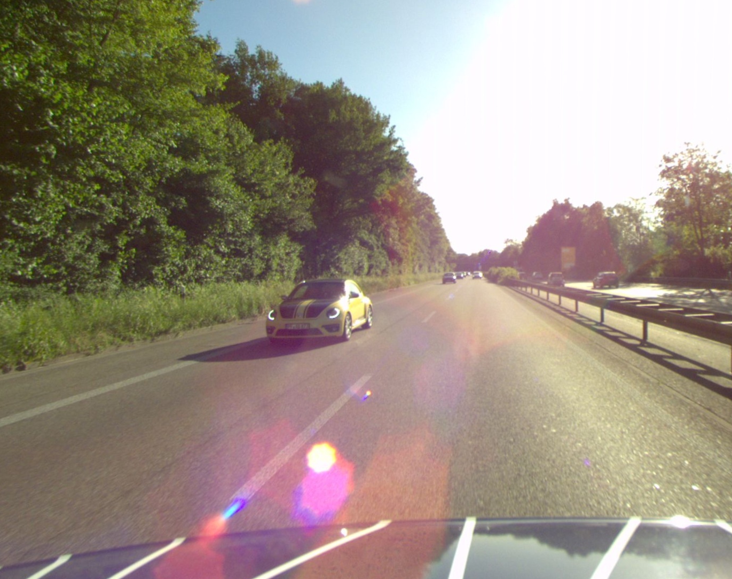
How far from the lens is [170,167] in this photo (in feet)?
67.8

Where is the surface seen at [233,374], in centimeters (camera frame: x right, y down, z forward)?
(-214, 146, 920)

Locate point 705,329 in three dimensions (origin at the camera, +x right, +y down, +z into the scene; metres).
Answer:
(6.10, 0.74, 7.67)

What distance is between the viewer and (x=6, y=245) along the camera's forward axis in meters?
14.8

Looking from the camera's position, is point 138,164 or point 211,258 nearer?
point 138,164

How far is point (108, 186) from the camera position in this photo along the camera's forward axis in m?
18.5

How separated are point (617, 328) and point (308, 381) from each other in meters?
9.73

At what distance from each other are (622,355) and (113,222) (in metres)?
17.2

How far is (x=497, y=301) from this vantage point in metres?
24.0

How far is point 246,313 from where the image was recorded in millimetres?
18970

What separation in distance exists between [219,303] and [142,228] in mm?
4673

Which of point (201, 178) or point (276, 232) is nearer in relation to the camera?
point (201, 178)

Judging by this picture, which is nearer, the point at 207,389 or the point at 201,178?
the point at 207,389

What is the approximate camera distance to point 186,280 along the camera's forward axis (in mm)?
21490

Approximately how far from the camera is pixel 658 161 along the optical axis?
134ft

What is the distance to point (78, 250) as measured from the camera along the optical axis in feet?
54.6

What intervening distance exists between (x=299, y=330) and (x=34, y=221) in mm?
8816

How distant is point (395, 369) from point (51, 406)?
478cm

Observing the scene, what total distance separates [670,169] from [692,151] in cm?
270

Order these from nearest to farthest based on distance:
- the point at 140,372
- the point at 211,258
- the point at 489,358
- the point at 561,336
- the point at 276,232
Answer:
the point at 489,358, the point at 140,372, the point at 561,336, the point at 211,258, the point at 276,232

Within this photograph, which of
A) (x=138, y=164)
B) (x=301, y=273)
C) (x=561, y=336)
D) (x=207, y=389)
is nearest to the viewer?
(x=207, y=389)

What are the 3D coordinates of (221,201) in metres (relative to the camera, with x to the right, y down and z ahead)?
(-5.98, -3.93, 23.30)

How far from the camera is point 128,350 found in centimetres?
1315
